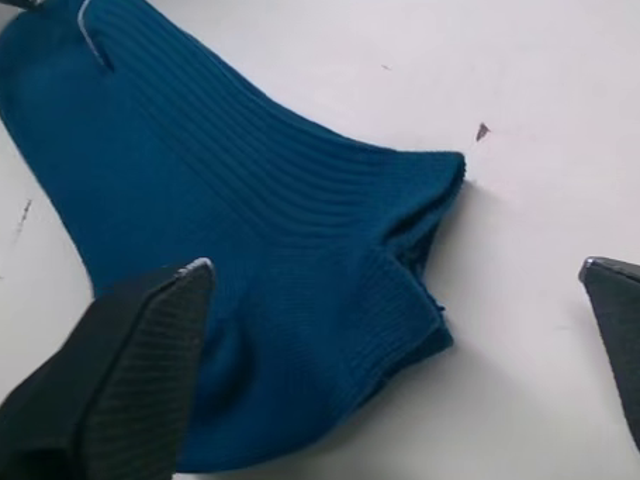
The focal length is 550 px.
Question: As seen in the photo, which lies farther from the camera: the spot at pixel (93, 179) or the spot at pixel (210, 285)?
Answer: the spot at pixel (93, 179)

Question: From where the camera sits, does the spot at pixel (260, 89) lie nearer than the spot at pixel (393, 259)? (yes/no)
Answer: no

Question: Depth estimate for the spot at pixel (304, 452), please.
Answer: 11.4 centimetres

